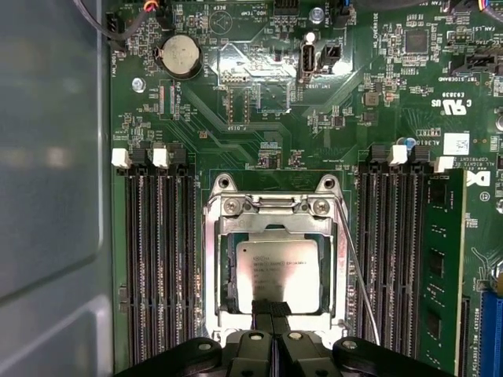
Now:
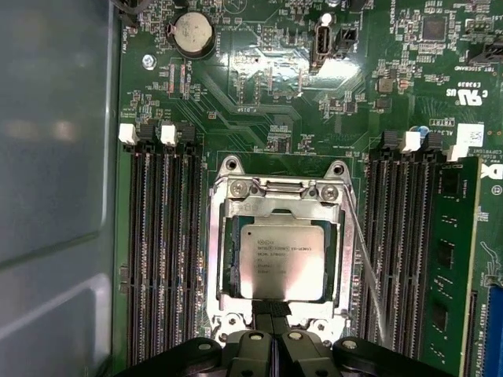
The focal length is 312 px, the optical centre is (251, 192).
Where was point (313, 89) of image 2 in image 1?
[301, 106]
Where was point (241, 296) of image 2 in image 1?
[239, 311]
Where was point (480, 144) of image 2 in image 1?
[466, 153]
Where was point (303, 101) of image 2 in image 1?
[292, 117]
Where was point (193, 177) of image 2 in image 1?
[187, 197]
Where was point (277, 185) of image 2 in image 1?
[269, 201]
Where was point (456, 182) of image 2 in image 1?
[443, 193]
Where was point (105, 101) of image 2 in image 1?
[97, 125]
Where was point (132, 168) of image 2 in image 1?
[126, 190]
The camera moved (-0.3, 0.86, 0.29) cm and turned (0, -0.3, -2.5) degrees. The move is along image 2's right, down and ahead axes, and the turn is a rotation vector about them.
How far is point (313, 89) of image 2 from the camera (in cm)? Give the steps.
Match in image 1: (301, 106)
Lens distortion: small
Corrected for the turn = (301, 106) rotated by (0, 0.3, 2.5) degrees = (306, 108)
Shift in y = 108 - 89 = 19 px
Pixels from centre = 108 - 192 = -84 px
Depth = (focal length · move down - pixels from centre · move ahead) / shift = (312 · 0.86 - (-84) · 0.29) / 19 = (268.32 - (-24.36)) / 19 = 292.68 / 19 = 15.4 cm
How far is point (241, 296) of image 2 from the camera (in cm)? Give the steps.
Match in image 1: (239, 311)
Lens distortion: small
Corrected for the turn = (239, 311) rotated by (0, 0.3, 2.5) degrees = (235, 310)
Shift in y = 310 - 296 = 14 px
Pixels from centre = 310 - 192 = 118 px
Depth = (focal length · move down - pixels from centre · move ahead) / shift = (312 · 0.86 - 118 · 0.29) / 14 = (268.32 - 34.22) / 14 = 234.1 / 14 = 16.7 cm
